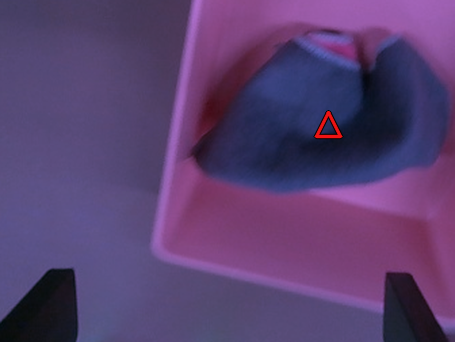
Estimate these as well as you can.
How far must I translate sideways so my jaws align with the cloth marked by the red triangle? Right: 6 cm.
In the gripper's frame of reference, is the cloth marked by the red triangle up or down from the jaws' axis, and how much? Up: 1 cm.
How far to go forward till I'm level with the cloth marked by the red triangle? 22 cm.
